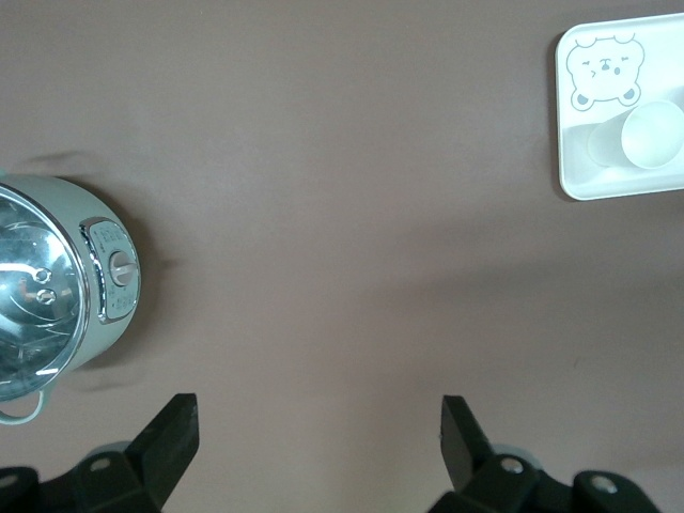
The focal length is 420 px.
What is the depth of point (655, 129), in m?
0.47
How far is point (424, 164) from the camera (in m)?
0.55
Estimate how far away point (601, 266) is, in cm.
57.8
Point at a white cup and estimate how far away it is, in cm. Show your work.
Pixel: (642, 138)
Endpoints: (635, 108), (635, 165)
Apparent size = 165 - 108 = 57 px
True size ≈ 6.3 cm
Distance = focal length · true size / apparent size = 420 · 6.3 / 57 = 46.4 cm
